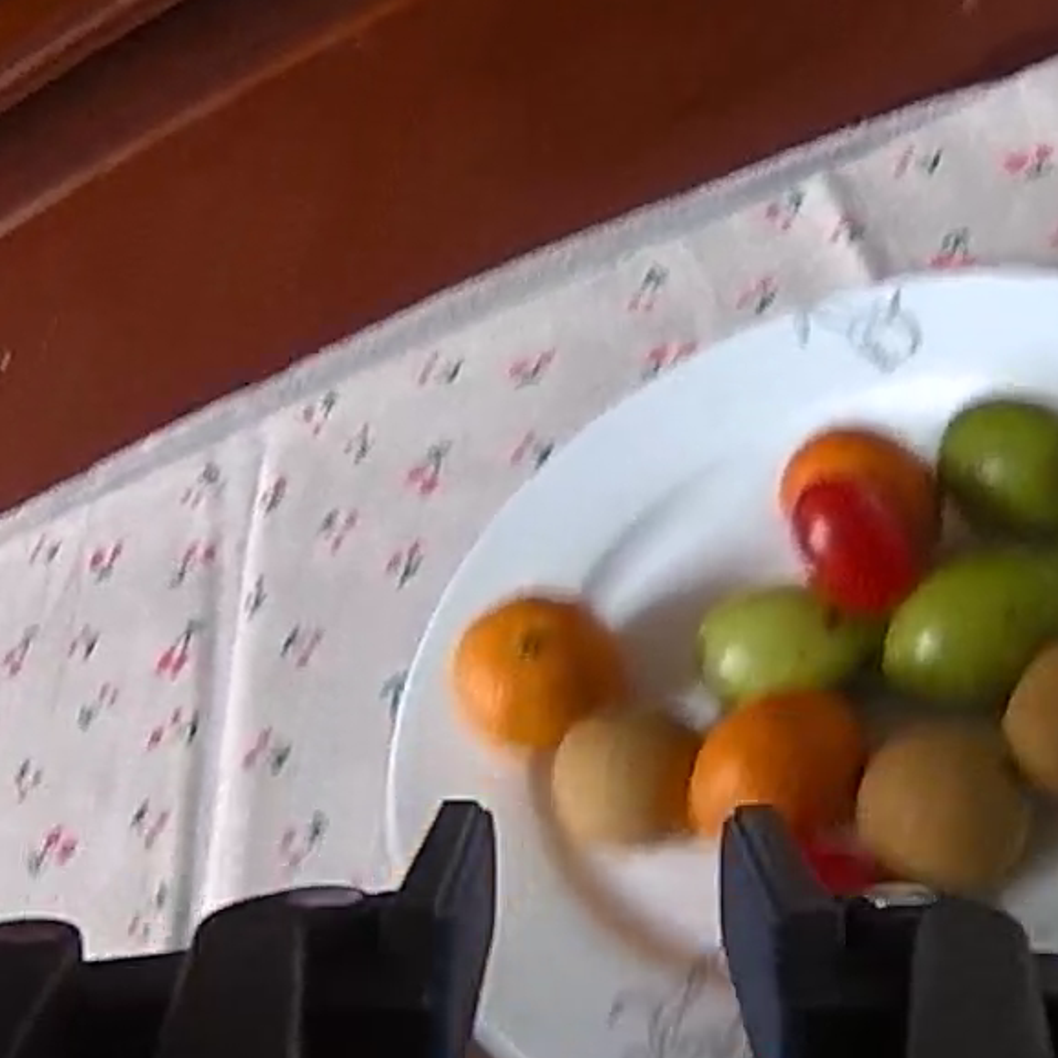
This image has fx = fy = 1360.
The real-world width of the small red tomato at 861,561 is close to 27 mm.
